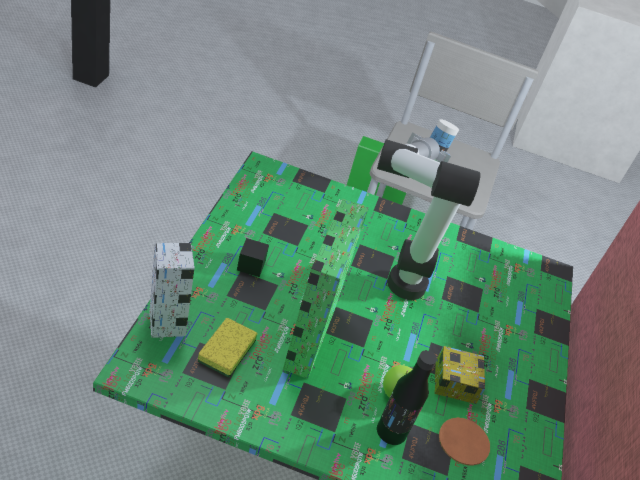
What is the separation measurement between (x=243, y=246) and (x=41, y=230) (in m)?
1.445

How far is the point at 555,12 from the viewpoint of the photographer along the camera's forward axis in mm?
5261

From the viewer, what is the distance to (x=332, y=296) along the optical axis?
51.23 inches

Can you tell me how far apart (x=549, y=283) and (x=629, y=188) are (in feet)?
7.471

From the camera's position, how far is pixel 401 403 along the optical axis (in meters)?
1.313

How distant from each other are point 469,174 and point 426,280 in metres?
0.368

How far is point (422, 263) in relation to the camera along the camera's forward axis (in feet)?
5.301

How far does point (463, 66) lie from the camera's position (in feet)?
8.991

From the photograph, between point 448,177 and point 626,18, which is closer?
point 448,177

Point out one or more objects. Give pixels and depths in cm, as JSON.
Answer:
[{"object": "bottle", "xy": [406, 401], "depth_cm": 130.4}, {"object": "coaster", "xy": [464, 441], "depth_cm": 142.8}]

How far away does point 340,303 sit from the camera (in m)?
1.629

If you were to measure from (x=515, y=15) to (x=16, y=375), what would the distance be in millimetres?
4131

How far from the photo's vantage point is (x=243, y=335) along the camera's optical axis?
1476 millimetres

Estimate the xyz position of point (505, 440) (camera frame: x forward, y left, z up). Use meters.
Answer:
(1.455, -0.364, -0.393)

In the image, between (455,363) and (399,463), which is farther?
(455,363)

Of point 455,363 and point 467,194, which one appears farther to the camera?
point 455,363

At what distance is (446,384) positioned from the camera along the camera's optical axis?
1.476 m

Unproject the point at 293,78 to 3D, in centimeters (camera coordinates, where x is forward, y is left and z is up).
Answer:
(392.1, 14.0, 85.3)
